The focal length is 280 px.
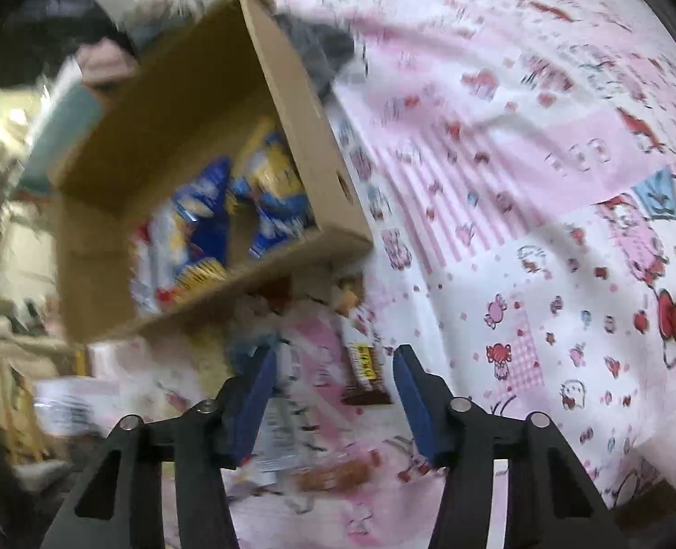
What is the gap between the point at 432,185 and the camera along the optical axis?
17.1cm

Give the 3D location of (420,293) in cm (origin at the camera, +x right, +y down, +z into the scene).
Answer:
(4.9, 1.1, 16.1)

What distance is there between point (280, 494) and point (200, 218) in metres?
0.216

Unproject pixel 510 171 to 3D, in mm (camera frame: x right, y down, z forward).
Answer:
(110, -66, 146)

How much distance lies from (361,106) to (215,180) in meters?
0.134

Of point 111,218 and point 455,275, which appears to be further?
point 111,218

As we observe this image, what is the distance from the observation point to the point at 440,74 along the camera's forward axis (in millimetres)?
173

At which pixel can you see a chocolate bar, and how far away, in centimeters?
(366, 374), 15.0 centimeters

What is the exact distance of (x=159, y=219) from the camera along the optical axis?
0.237 metres

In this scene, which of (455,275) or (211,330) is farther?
(211,330)

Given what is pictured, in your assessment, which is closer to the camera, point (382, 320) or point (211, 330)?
point (382, 320)

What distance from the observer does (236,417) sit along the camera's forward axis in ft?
0.233

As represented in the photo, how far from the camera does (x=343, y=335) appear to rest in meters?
0.158

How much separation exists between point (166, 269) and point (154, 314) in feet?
0.423

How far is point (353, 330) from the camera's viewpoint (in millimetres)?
159

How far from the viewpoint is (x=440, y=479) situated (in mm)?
125

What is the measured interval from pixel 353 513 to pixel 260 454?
0.250 feet

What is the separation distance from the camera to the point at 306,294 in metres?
0.193
